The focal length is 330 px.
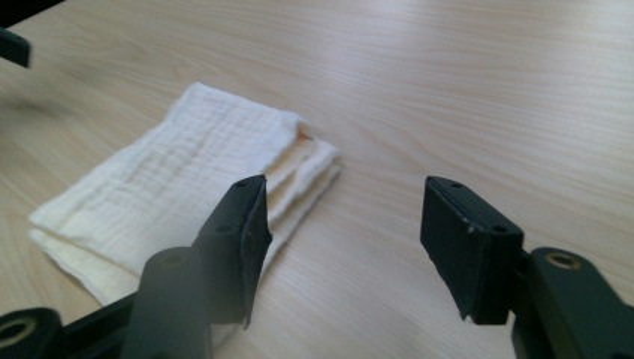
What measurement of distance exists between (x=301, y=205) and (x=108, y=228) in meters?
0.12

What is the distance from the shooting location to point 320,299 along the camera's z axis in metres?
0.16

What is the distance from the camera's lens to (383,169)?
202 millimetres

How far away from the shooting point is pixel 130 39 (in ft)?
1.23

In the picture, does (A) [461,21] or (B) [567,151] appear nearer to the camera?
(B) [567,151]

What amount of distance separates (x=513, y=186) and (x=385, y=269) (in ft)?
0.29

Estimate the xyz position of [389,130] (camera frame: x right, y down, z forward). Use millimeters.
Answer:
(50, -33, 222)

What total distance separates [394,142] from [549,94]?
0.12 meters

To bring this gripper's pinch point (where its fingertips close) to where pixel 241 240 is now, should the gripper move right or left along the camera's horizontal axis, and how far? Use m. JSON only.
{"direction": "left", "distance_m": 0.025}

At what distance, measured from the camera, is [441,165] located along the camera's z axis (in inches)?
7.77

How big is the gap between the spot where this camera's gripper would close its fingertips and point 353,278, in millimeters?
66

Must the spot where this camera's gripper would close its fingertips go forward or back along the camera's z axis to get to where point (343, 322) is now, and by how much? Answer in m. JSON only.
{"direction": "forward", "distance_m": 0.037}

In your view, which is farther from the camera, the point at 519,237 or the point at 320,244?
the point at 320,244

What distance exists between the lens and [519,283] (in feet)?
0.22

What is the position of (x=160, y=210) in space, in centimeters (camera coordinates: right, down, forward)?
(-9.9, 2.0, 20.6)

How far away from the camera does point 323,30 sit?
32.2 cm

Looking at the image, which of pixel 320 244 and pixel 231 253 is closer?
pixel 231 253

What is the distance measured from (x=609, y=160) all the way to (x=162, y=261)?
0.757 ft

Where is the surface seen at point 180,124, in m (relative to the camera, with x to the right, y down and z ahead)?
(-0.106, -0.042, 0.252)

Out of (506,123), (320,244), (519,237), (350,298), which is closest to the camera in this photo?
(519,237)

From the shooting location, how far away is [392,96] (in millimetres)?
244

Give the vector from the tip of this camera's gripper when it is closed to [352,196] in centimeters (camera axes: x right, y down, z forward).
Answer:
(1.2, 0.4, 8.0)

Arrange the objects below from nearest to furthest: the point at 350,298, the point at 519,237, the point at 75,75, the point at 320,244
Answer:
1. the point at 519,237
2. the point at 350,298
3. the point at 320,244
4. the point at 75,75

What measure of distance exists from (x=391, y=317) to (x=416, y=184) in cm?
7.8

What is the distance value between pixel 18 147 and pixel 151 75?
0.413 ft

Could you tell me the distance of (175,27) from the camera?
0.38 m

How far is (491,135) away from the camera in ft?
0.68
